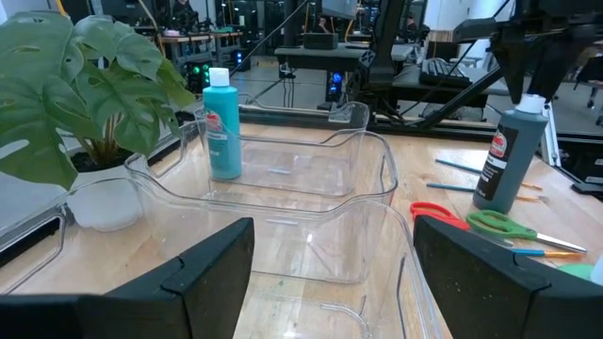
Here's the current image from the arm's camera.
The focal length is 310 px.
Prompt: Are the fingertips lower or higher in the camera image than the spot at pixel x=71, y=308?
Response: Higher.

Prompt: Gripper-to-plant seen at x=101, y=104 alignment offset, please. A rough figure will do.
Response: Left by 0.18 m, up by 0.02 m.

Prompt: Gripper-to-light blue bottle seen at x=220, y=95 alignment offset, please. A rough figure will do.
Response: Left by 0.13 m, up by 0.01 m.

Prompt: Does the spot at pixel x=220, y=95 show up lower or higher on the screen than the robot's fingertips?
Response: Higher.

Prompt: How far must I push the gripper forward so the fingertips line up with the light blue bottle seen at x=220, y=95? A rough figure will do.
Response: 0.34 m.

